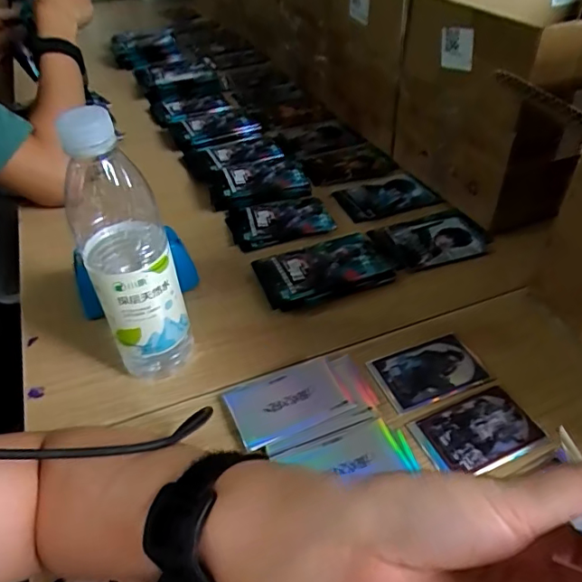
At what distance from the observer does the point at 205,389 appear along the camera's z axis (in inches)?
17.71

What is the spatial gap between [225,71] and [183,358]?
30.29 inches

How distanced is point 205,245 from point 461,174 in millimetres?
308

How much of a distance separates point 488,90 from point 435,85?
82mm

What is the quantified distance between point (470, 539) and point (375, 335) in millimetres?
310

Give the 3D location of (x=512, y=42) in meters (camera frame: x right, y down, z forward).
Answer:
(0.207, -0.231, 0.488)

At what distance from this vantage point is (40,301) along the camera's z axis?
21.56 inches

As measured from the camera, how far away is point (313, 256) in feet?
1.799

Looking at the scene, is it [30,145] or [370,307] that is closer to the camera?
[370,307]

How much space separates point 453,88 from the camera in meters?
0.573

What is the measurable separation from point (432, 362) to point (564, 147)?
0.290m

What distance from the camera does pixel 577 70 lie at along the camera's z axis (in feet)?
1.697

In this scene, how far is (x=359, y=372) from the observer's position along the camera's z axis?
1.493 feet

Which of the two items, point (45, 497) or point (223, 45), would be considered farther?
point (223, 45)

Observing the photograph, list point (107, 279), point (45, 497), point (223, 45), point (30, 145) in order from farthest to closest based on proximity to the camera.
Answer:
point (223, 45) > point (30, 145) > point (107, 279) > point (45, 497)

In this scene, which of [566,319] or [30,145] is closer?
[566,319]

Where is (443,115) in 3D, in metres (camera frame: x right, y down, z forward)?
(0.172, -0.198, 0.591)

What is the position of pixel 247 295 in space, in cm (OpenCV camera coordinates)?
(-4.4, 0.5, 52.9)

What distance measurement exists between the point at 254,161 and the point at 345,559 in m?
0.586

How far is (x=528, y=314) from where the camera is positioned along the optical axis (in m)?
0.498

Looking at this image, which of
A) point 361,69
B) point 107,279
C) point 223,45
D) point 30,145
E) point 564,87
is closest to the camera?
point 107,279

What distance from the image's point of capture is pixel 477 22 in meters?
0.524

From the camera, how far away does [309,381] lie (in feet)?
1.452
